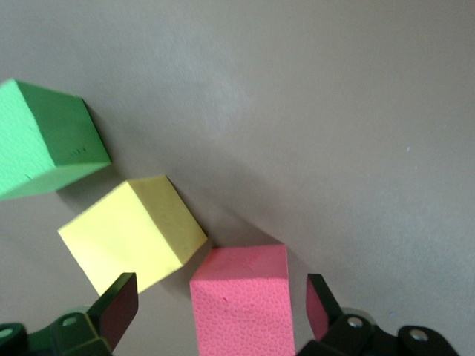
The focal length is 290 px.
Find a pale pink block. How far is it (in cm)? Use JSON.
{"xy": [240, 285], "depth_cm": 17.0}
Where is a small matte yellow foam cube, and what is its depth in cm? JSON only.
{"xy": [141, 230], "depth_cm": 17.5}
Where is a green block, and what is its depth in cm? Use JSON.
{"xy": [52, 146], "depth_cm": 18.2}
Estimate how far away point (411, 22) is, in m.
0.199
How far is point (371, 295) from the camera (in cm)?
22.2
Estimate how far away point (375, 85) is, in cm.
20.6
